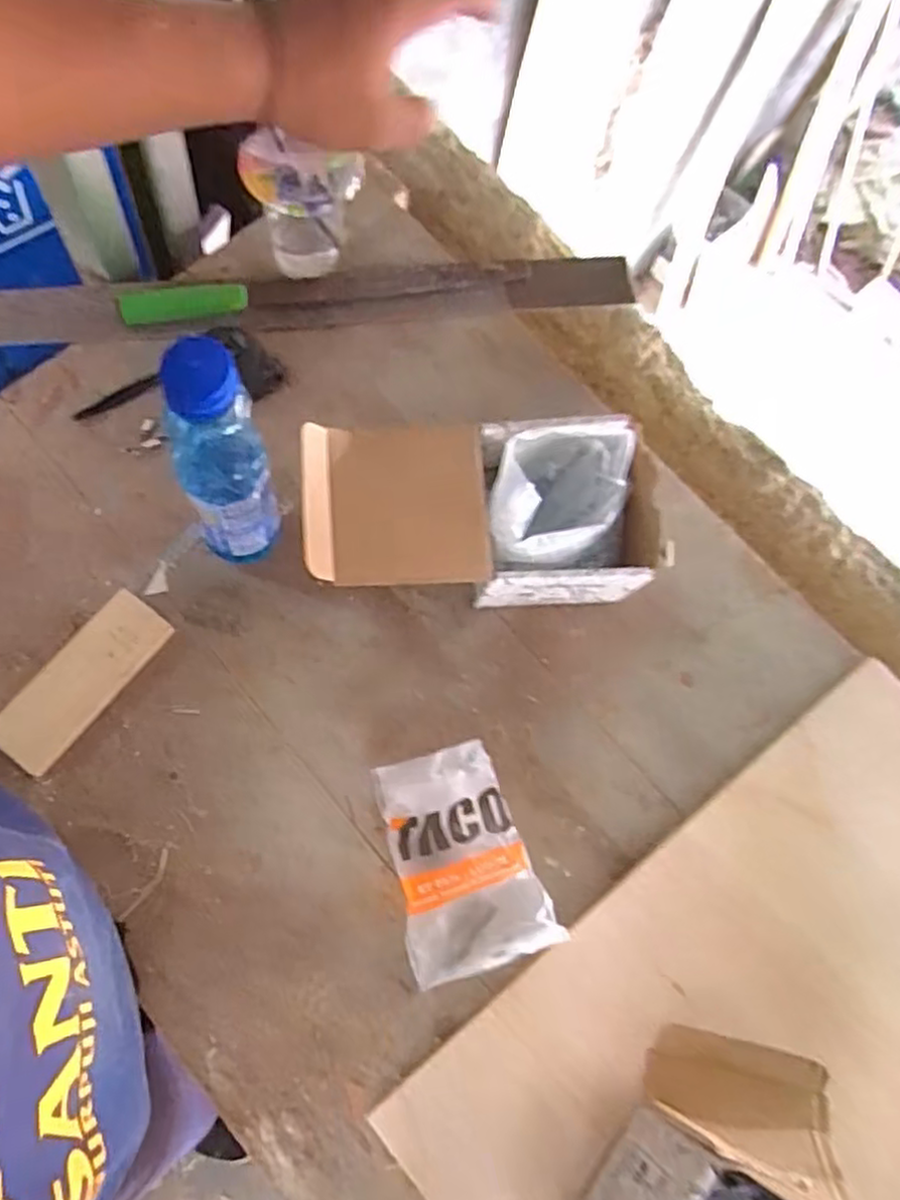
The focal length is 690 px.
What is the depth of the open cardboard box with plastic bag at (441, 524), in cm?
52.2
